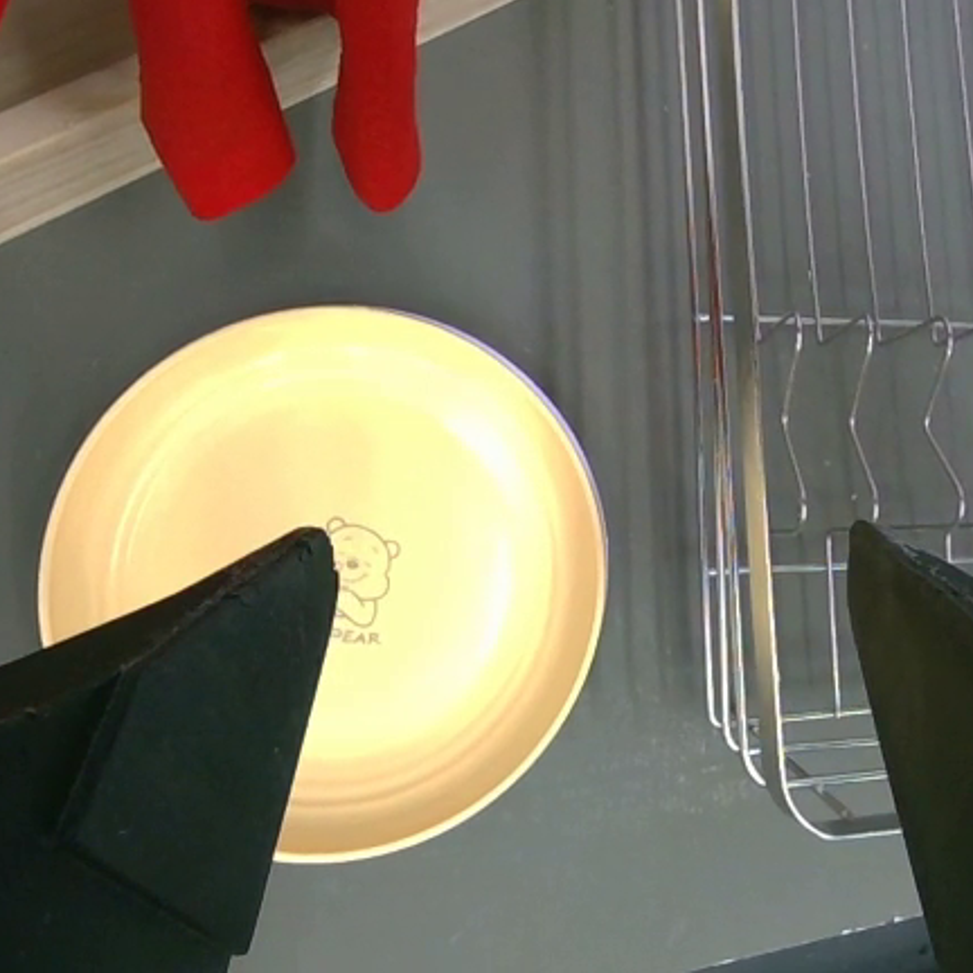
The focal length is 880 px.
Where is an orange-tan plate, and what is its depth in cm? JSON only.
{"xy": [377, 426], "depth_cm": 35.2}
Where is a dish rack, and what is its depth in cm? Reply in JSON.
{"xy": [971, 145], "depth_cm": 45.4}
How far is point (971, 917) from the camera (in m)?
0.100
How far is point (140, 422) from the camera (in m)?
0.315
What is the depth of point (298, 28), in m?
0.324
